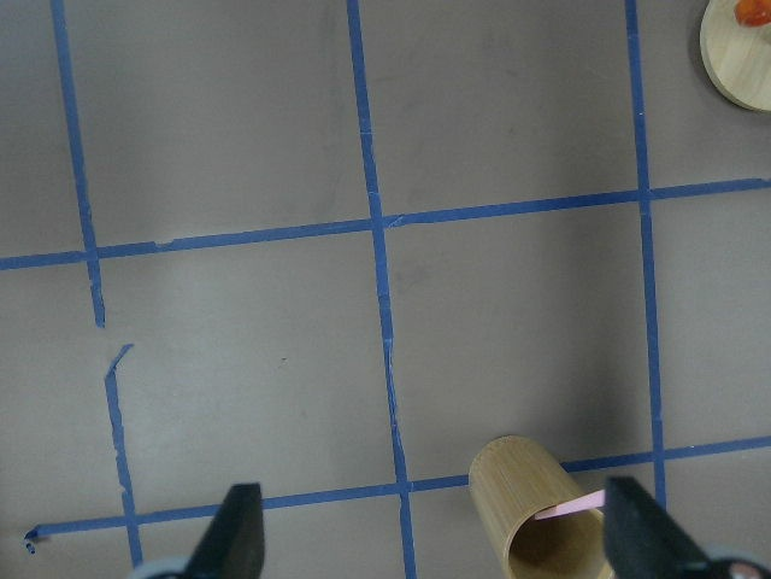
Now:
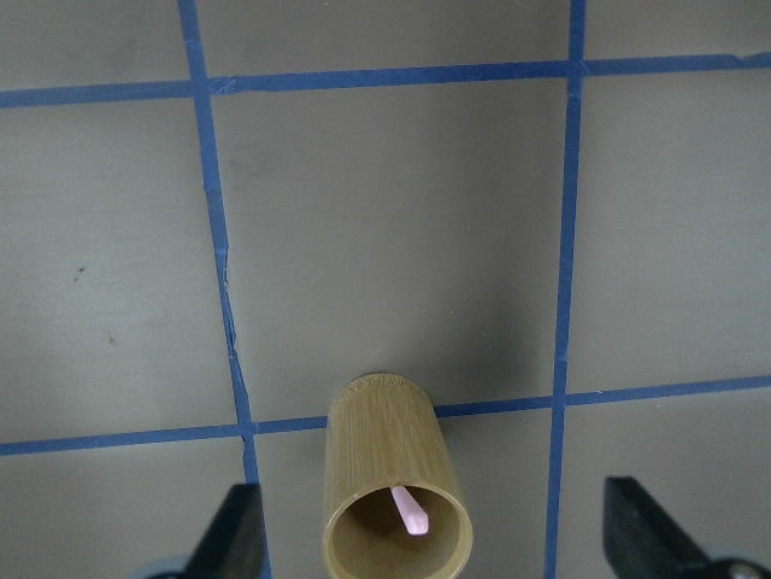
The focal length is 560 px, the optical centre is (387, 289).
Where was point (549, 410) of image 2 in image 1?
[652, 464]
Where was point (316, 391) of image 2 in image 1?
[459, 453]
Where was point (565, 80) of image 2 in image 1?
[638, 203]
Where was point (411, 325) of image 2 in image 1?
[534, 394]
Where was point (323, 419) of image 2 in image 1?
[464, 477]
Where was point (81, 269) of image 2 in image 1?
[283, 359]
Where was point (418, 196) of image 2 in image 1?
[535, 292]
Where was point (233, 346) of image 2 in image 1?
[394, 417]
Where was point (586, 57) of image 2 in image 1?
[651, 186]
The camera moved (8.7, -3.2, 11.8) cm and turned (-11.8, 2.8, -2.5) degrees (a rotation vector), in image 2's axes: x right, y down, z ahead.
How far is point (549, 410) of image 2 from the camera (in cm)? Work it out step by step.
Match in image 1: (652, 464)
Lens distortion: small
Without the rotation = (652, 464) rotated by (11.8, -2.8, 2.5) degrees = (604, 351)
Shift in y = 351 - 410 = -59 px
Pixels from centre = 351 - 289 = 62 px
Depth = (focal length * move down - pixels from centre * move ahead) / shift = (560 * (-3.2) - 62 * 11.8) / (-59) = (-1792 - 731.6) / (-59) = -2523.6 / (-59) = 42.8 cm
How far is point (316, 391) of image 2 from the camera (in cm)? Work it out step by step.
Match in image 1: (459, 453)
Lens distortion: small
Without the rotation = (459, 453) rotated by (11.8, -2.8, 2.5) degrees = (425, 335)
Shift in x = 425 - 316 = 109 px
Pixels from centre = 425 - 387 = 38 px
Depth = (focal length * move right - pixels from centre * move ahead) / shift = (560 * 8.7 - 38 * 11.8) / 109 = (4872 - 448.4) / 109 = 4423.6 / 109 = 40.6 cm
